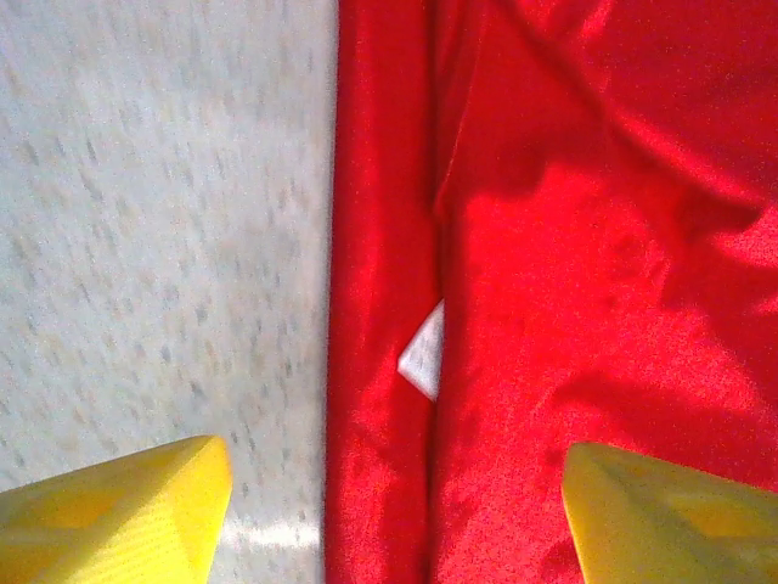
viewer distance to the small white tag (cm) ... 18.9
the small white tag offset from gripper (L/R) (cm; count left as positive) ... -1.1
